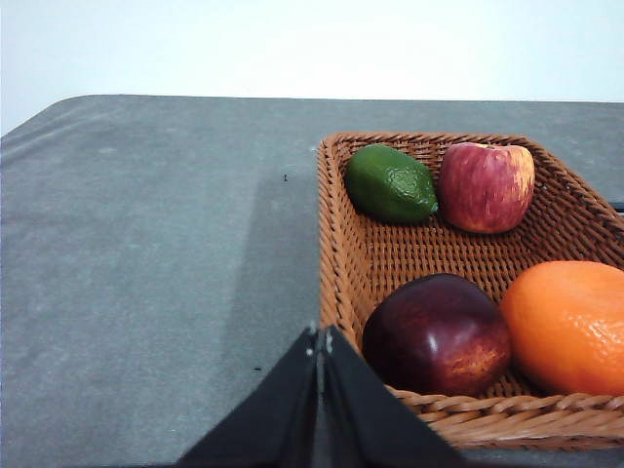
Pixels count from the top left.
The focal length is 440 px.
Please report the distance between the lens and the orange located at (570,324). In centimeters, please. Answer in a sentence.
The range from the camera to the orange located at (570,324) is 20.5cm.
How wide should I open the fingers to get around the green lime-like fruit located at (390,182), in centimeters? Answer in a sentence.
To grasp the green lime-like fruit located at (390,182), the gripper must open about 5.8cm.
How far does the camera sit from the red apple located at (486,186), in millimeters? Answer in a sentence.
In this image, the depth of the red apple located at (486,186) is roughly 326mm.
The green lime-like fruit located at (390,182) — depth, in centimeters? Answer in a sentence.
Seen from the camera, the green lime-like fruit located at (390,182) lies at a depth of 34.7cm.
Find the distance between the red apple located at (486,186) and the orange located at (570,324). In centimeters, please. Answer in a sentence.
The distance separating the red apple located at (486,186) and the orange located at (570,324) is roughly 14.3cm.
